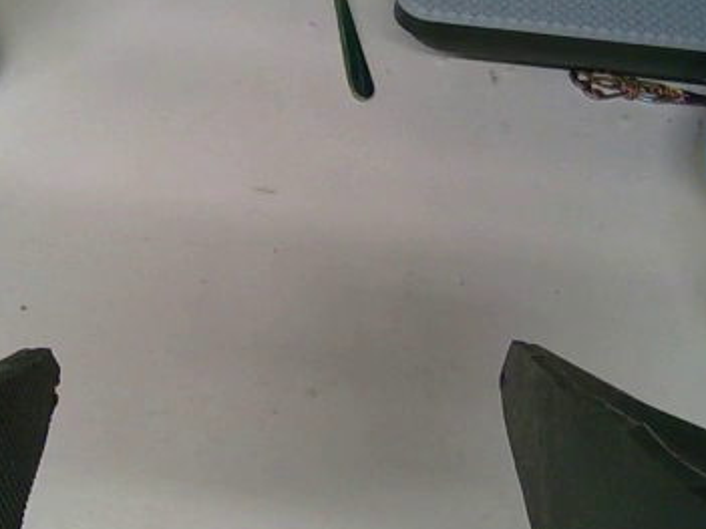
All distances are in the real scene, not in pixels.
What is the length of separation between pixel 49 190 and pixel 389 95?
156 mm

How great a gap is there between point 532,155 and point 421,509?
0.16m

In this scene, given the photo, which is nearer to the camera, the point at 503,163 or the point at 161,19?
the point at 503,163

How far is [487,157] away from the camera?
0.35m

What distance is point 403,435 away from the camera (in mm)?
283

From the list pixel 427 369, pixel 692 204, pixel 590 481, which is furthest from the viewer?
pixel 692 204

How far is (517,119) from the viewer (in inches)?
14.24

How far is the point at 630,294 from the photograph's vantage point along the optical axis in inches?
12.62

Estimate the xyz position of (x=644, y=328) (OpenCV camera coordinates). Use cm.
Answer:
(11.1, 2.5, 31.3)

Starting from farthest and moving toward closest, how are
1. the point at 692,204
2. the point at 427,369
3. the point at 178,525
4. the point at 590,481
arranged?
the point at 692,204 → the point at 427,369 → the point at 178,525 → the point at 590,481

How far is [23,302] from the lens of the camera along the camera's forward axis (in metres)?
0.29

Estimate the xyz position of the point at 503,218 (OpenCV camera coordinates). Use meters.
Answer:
(0.062, -0.019, 0.334)

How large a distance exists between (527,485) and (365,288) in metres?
0.18

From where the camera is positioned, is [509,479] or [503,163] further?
[503,163]

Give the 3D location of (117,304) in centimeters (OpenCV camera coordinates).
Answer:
(-9.1, 1.6, 29.8)

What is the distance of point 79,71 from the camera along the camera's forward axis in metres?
0.35

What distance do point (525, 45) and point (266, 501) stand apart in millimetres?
211

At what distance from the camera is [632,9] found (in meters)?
0.33

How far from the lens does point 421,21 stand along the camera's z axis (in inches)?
12.79

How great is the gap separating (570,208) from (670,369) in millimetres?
76

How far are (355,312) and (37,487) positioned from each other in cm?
13.1

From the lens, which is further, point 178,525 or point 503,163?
point 503,163

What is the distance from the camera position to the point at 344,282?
1.022ft
